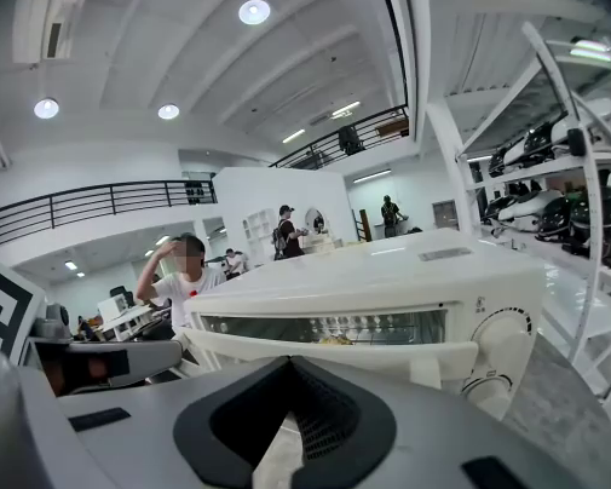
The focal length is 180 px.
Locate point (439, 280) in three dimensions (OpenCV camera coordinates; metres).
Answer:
(0.094, 0.023, 0.110)

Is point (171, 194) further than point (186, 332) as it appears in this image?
Yes

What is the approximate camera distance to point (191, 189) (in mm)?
4418

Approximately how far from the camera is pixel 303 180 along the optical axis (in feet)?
12.661

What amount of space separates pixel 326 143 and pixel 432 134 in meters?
2.872

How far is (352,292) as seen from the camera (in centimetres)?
13.7

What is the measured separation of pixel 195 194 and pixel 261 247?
2.470 meters

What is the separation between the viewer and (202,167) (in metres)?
5.023

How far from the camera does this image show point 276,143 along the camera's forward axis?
6.416 m

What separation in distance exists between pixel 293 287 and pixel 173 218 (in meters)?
4.816

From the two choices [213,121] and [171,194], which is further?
[213,121]

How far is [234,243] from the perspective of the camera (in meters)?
4.675

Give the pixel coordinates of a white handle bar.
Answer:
[322, 355]

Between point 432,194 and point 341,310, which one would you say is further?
point 432,194

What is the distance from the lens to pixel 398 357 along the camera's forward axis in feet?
0.337

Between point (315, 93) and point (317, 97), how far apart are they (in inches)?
5.19

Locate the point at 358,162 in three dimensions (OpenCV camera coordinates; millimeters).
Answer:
(1413, -2177, 4607)

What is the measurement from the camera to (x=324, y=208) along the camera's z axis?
12.250ft
